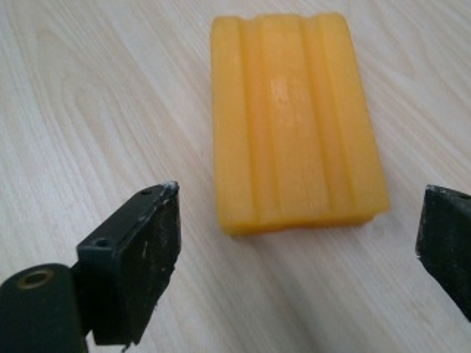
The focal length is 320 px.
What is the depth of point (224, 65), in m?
0.150
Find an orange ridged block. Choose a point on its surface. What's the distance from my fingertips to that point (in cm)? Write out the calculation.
Where the fingertips would meet: pixel (292, 194), depth ≈ 11.2 cm
Orange ridged block: pixel (295, 119), depth ≈ 14.3 cm
Ahead = object depth - fingertip depth = 14.3 - 11.2 = 3.1 cm
Right of the fingertips ≈ 0.4 cm
Down from the fingertips ≈ -3.2 cm
Distance = √(ahead² + right² + down²) = √(3.1² + 0.4² + (-3.2)²) = 4.5 cm
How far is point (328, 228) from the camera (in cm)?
15.9
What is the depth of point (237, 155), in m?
0.136
